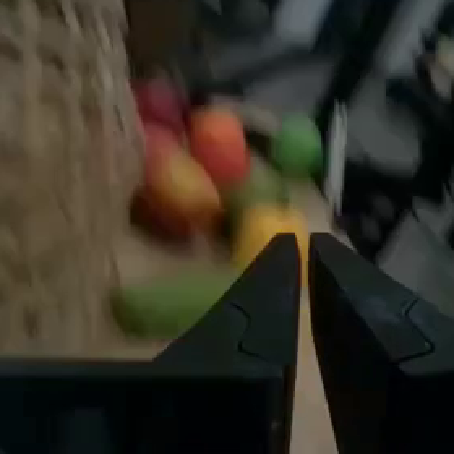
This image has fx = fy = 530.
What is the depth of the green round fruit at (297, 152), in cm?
78.6
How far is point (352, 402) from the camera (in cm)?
7.6
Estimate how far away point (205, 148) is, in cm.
59.5
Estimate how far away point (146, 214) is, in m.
0.485
